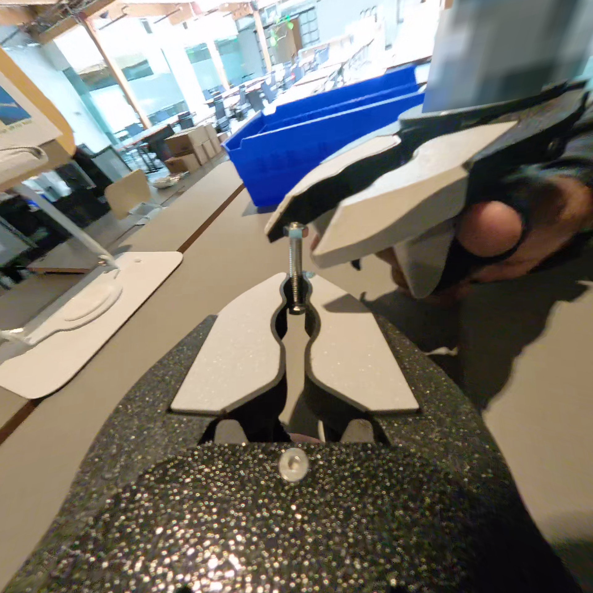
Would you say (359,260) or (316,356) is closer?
(316,356)

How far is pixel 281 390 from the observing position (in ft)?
0.24

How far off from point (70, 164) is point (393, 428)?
3890mm

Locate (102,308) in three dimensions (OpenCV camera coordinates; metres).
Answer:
(-0.241, 0.014, 0.310)

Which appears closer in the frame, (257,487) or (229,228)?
(257,487)

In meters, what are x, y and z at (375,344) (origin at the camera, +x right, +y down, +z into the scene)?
(0.027, 0.016, 0.084)

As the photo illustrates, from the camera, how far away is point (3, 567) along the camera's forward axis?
149 mm

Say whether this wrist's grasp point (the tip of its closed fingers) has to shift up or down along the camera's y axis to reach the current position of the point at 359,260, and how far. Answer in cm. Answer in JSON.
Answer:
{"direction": "up", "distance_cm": 2.4}

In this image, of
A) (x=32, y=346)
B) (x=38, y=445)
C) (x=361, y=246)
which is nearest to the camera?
(x=361, y=246)

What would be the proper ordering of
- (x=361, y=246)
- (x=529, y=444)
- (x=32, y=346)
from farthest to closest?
(x=32, y=346) > (x=529, y=444) > (x=361, y=246)

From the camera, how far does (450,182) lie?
7.9 centimetres

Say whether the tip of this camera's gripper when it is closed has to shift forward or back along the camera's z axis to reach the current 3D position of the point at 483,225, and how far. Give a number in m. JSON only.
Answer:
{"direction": "back", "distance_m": 0.043}

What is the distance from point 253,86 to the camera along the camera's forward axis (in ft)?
15.79

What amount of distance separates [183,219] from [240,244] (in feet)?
0.64

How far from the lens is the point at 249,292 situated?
11.0cm

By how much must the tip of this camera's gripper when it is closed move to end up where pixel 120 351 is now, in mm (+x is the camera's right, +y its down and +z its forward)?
(-182, 67, 113)

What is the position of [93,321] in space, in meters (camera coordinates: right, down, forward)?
(-0.246, 0.030, 0.302)

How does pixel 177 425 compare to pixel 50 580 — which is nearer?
pixel 50 580

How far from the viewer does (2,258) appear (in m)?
1.56

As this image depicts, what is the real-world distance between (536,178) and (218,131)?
535.6 cm

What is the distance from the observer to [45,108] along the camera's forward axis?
322 millimetres

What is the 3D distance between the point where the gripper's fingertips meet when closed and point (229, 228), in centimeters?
29.2

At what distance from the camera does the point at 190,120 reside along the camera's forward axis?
4482mm

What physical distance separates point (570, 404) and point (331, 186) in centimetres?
17.7

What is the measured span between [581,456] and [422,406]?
0.13m

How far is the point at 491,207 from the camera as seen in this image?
0.325 feet

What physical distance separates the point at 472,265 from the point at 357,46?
644.1cm
